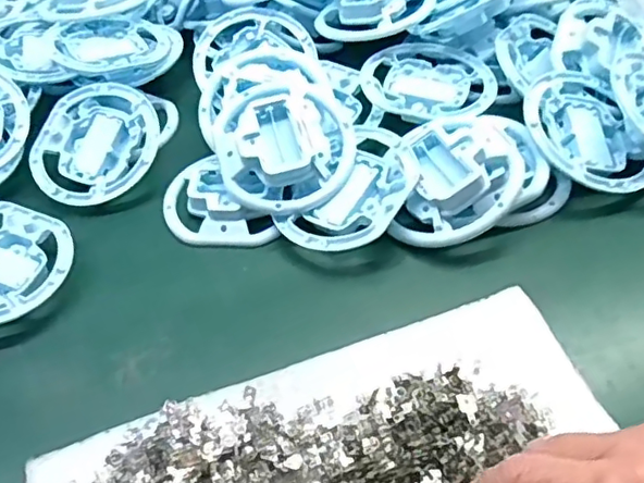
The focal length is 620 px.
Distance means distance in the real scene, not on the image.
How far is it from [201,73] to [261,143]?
0.143 meters

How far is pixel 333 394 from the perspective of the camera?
0.350 meters

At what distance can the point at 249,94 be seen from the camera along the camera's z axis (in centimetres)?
46.7

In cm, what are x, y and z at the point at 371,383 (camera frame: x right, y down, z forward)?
(2.8, 8.1, 35.5)

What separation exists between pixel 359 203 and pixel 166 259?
0.143 meters

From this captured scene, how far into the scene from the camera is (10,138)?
0.492 metres

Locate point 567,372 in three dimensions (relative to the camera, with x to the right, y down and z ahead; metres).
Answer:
(0.137, 0.074, 0.359)

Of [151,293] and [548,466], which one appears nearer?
[548,466]

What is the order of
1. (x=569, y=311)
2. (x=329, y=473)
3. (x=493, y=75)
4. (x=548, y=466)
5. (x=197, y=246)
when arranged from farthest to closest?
(x=493, y=75), (x=197, y=246), (x=569, y=311), (x=329, y=473), (x=548, y=466)

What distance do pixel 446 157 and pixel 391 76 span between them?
12.0 cm

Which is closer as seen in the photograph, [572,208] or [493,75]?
[572,208]

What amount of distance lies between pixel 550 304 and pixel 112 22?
0.462 metres

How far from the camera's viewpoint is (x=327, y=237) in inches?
16.56

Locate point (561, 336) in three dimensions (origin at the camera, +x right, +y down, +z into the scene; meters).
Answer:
(0.146, 0.058, 0.390)

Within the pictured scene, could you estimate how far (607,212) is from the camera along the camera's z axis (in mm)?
463

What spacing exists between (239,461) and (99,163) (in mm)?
284

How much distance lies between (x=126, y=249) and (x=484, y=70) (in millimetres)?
326

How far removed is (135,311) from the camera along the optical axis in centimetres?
41.0

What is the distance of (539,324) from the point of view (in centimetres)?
38.1

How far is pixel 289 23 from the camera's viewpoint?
0.562 m

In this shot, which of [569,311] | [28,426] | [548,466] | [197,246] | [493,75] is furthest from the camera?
[493,75]

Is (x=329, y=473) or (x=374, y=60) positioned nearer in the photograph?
(x=329, y=473)

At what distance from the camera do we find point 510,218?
451 mm
